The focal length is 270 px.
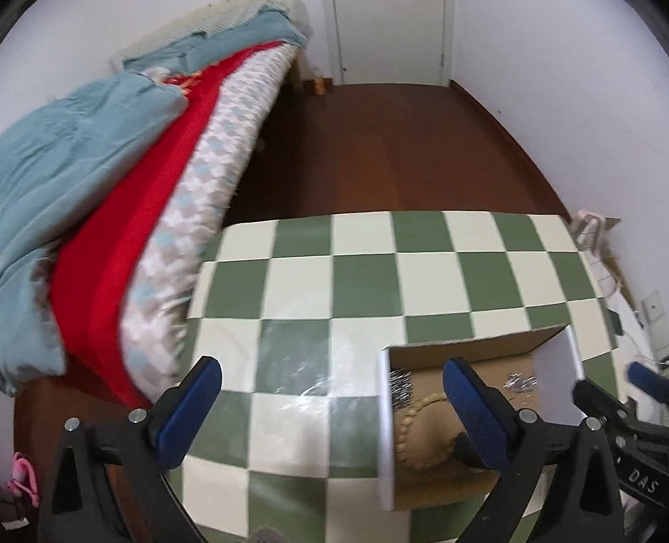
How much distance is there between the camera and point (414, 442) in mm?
196

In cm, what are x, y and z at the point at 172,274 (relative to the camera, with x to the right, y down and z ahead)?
(-22.0, 0.2, 32.2)

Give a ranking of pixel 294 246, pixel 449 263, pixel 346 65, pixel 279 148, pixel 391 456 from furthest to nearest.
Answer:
1. pixel 346 65
2. pixel 279 148
3. pixel 294 246
4. pixel 449 263
5. pixel 391 456

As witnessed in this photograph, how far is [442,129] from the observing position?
1.253 m

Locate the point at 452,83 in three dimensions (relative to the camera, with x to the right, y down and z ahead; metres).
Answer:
(0.922, -1.476, 1.601)

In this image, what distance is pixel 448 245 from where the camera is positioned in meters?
0.307

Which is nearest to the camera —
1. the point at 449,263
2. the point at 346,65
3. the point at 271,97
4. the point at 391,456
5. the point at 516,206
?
the point at 391,456

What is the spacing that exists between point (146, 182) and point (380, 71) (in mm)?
1933

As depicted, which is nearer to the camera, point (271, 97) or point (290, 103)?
point (271, 97)

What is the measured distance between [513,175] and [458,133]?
1.285ft

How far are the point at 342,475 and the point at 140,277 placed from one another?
328 mm

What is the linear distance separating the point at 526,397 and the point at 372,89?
6.659 ft

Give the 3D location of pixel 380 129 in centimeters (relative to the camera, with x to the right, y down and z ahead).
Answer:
(24.1, -74.4, 126.7)

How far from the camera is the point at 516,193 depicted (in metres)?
0.962

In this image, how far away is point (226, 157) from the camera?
47.8 centimetres

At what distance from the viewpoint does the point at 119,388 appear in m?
0.262

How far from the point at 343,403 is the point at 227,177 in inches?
17.08

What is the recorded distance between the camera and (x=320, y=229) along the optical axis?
0.335m

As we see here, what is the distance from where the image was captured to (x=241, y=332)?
0.881 feet

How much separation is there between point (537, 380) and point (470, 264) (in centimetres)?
15.4

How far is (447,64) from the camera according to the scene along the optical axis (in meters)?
1.483

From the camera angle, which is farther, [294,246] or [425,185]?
[425,185]

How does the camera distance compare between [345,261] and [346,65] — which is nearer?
[345,261]
